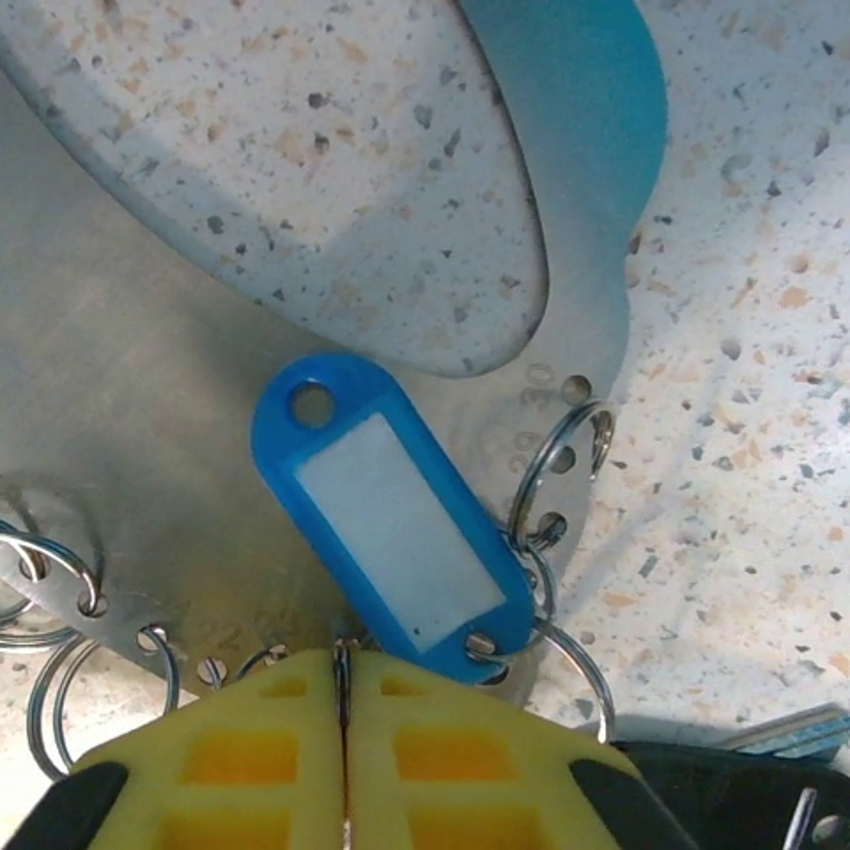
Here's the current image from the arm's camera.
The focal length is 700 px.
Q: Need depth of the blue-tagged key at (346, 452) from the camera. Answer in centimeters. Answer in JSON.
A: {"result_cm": 9.1}
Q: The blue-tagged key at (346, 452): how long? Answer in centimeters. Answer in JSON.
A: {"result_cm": 5.1}
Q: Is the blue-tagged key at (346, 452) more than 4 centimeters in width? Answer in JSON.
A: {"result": false}
